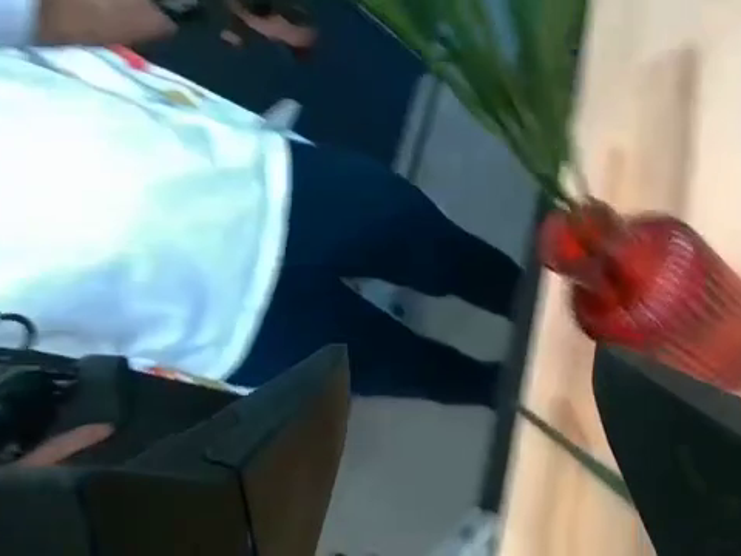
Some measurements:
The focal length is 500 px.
distance, fingertips to the red ribbed vase ... 10.1 cm
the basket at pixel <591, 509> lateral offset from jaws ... basket not found
